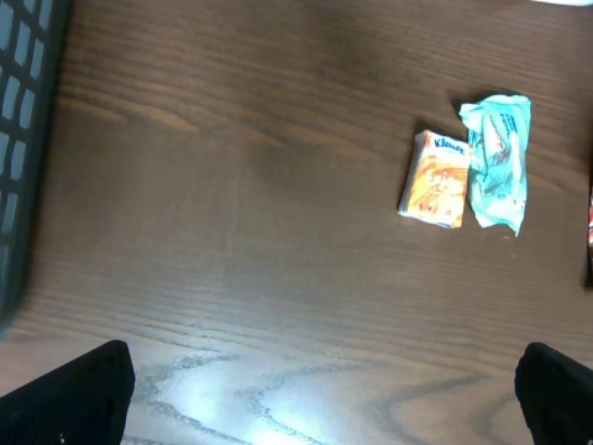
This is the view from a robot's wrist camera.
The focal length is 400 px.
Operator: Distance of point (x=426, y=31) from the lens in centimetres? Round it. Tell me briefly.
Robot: Around 37 cm.
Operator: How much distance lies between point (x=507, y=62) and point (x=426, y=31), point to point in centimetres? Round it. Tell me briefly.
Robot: approx 8 cm
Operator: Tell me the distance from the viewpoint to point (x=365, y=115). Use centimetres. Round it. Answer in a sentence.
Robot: The camera is 36 cm from point (x=365, y=115).
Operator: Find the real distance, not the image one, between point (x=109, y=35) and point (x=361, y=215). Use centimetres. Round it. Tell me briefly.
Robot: approx 26 cm
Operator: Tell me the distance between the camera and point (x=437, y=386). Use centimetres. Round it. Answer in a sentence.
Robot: It's about 35 cm away.
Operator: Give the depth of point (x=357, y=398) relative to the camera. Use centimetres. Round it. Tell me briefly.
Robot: About 34 cm from the camera.
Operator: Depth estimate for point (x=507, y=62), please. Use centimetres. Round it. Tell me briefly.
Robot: Estimated at 37 cm.
